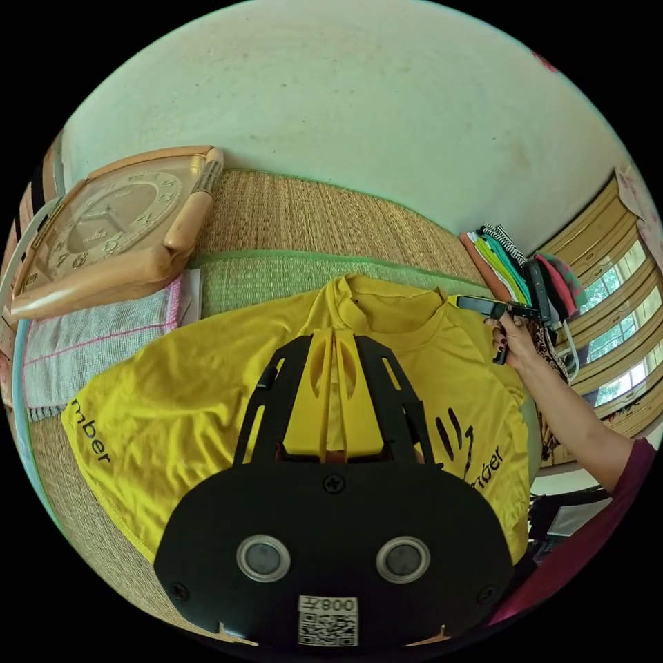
<question>What depth does the camera see pixel 459,463 at? A rough figure will do. Answer in a sentence.</question>
<answer>In this image, the depth of pixel 459,463 is roughly 10 inches.</answer>
<question>What's the range from the camera to pixel 332,271? A rough figure will do. Answer in a sentence.</question>
<answer>Pixel 332,271 is at a depth of 12 inches.</answer>
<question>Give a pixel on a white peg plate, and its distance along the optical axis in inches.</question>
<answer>I don't see any white peg plate in this image.</answer>
<question>Does this frame include the shirt?</question>
<answer>yep</answer>
